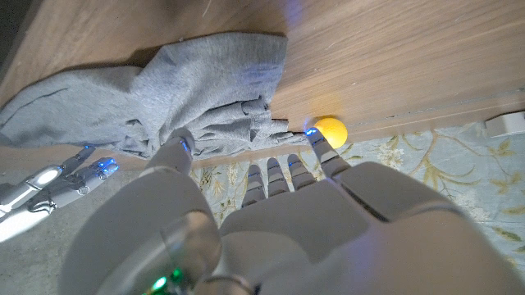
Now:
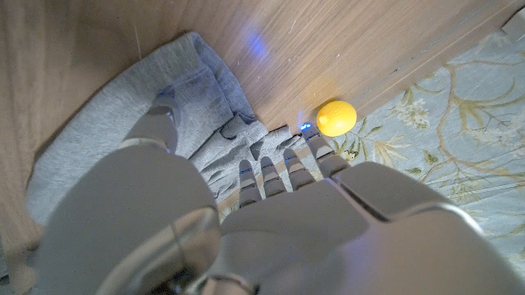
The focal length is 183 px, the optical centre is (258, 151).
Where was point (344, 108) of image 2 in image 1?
[340, 128]
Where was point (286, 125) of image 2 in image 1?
[287, 120]
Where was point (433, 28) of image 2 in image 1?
[434, 97]
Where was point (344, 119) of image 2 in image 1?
[336, 137]
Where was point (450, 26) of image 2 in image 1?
[447, 102]
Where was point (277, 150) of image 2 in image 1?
[270, 137]
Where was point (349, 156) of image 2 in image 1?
hidden
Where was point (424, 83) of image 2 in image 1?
[409, 138]
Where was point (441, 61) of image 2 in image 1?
[431, 126]
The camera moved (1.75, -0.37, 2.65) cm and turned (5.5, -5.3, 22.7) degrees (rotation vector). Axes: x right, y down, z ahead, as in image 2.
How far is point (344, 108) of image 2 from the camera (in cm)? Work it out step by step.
Match in image 1: (340, 128)
Lens distortion: small
Corrected for the turn = (340, 128) rotated by (-5.5, 5.3, -22.7) degrees = (347, 111)
Shift in x = 347 − 344 = 3 px, too small to triangulate
Depth ≈ 30.7 cm
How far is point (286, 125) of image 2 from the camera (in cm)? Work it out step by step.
Match in image 1: (287, 120)
Lens distortion: small
Corrected for the turn = (287, 120) rotated by (-5.5, 5.3, -22.7) degrees = (293, 125)
Shift in x = 293 − 286 = 7 px, too small to triangulate
Depth ≈ 32.9 cm
